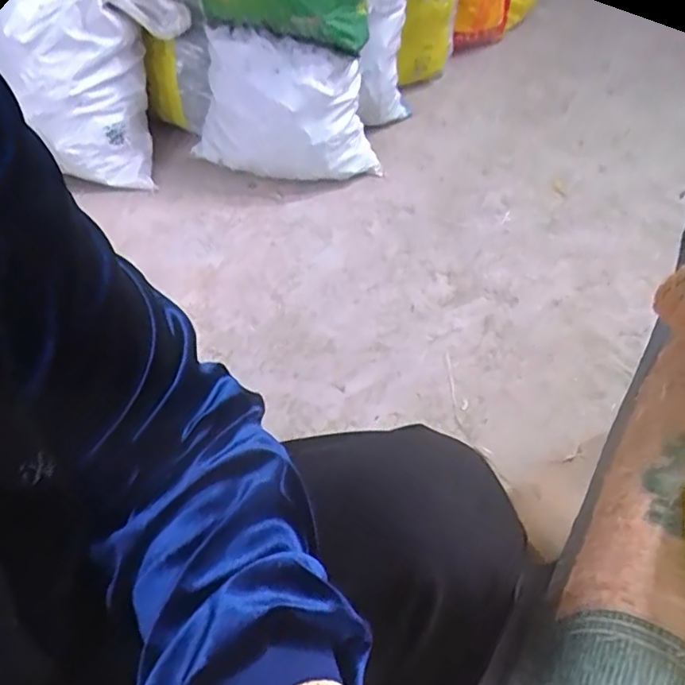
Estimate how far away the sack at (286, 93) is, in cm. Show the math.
Edge pixels: (192, 153), (375, 153)
Physical size: about 37.0 cm
Apparent size = 375 - 192 = 183 px
Focal length: about 600 px
Distance = focal length * physical size / apparent size = 600 * 37.0 / 183 = 121.3 cm
